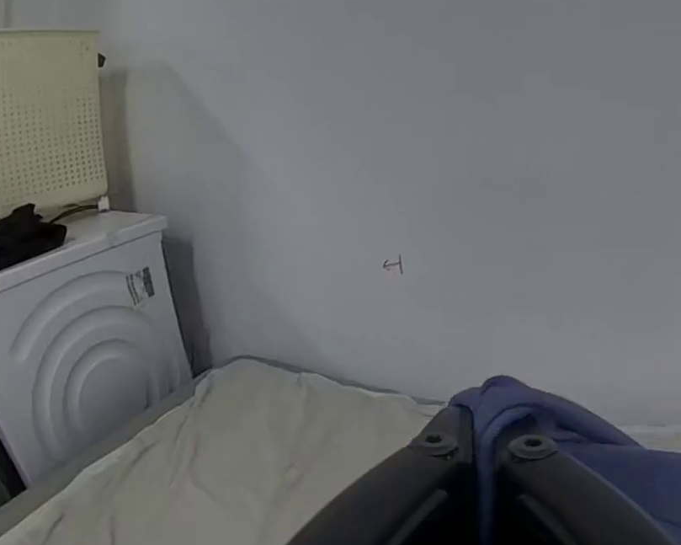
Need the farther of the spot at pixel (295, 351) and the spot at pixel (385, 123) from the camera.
spot at pixel (295, 351)
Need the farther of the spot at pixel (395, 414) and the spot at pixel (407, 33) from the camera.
spot at pixel (395, 414)
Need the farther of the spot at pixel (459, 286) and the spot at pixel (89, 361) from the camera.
spot at pixel (89, 361)
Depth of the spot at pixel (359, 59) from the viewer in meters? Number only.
0.829
